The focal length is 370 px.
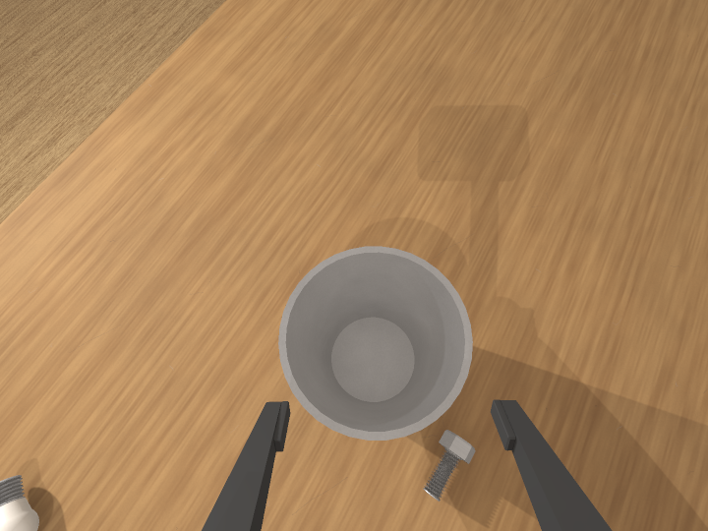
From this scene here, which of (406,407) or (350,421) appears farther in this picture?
(406,407)

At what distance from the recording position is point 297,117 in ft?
0.958

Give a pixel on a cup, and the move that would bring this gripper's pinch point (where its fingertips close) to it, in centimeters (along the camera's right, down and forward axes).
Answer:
(376, 343), offset (0.1, -0.1, 9.5)

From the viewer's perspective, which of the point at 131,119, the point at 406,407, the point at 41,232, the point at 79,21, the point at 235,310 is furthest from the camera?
the point at 79,21

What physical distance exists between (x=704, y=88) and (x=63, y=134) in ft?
5.895

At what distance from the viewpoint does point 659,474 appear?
195 mm

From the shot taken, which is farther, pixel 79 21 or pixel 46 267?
pixel 79 21

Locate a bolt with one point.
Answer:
(448, 461)

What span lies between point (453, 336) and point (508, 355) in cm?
8.1

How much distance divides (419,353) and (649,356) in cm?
13.6

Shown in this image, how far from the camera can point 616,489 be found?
0.194 metres

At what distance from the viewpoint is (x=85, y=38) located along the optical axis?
5.205 feet

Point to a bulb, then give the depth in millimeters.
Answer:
[16, 507], 189 millimeters

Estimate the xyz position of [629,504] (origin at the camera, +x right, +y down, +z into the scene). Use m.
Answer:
(0.142, 0.123, 0.191)

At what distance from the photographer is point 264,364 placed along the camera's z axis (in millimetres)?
224

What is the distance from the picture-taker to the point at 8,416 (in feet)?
0.716

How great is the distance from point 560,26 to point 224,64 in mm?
289

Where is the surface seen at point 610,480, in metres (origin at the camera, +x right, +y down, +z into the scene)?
(0.135, 0.113, 0.195)

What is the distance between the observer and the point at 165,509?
0.649 feet

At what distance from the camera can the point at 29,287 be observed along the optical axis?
0.812 feet
